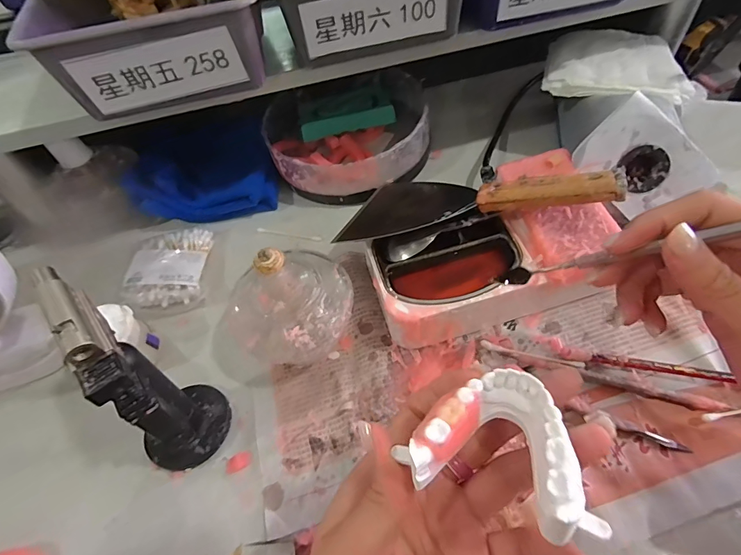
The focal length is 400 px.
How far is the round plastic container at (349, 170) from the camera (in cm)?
45.6
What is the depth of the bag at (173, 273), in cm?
37.6
